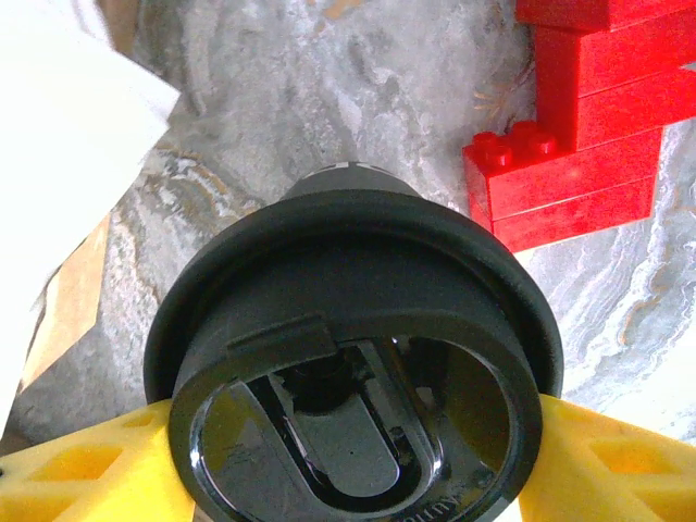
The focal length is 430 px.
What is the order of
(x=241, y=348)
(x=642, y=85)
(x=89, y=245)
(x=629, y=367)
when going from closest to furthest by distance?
(x=241, y=348)
(x=642, y=85)
(x=89, y=245)
(x=629, y=367)

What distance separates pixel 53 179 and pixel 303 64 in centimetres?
10.3

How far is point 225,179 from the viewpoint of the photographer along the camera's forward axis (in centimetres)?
19.1

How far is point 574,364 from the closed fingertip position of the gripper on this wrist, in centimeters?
18.9

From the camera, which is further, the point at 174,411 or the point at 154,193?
the point at 154,193

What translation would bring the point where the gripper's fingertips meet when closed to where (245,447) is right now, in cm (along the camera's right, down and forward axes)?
(-2.1, 0.0, -1.2)

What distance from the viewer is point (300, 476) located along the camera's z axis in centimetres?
8.3

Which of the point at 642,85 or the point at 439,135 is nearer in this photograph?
the point at 642,85

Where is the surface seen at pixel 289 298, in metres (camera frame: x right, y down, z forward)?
(-0.010, 0.006, 0.071)

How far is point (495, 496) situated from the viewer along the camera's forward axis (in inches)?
3.37

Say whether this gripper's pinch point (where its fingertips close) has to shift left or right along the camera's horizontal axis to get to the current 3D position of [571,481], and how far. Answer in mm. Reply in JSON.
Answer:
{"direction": "right", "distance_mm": 35}

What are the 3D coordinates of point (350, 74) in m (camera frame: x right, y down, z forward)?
(0.001, -0.077, 0.174)

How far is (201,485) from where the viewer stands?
8.2 centimetres

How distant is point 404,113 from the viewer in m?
0.180

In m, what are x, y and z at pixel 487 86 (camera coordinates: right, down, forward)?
(0.058, -0.073, 0.176)

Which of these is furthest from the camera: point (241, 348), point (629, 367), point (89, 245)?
point (629, 367)

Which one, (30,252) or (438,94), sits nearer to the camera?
(30,252)

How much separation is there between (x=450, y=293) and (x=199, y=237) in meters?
0.159

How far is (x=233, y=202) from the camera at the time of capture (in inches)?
7.68

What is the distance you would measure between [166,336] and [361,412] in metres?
0.042

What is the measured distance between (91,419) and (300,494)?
0.715 ft

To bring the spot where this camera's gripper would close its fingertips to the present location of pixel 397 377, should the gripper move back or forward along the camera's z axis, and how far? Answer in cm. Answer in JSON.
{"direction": "back", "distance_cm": 1.9}

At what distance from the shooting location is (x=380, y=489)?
0.280 ft

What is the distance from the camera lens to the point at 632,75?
0.136 metres

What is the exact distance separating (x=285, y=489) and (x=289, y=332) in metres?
0.041

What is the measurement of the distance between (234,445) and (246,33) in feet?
0.506

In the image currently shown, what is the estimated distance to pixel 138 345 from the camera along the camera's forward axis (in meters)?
0.226
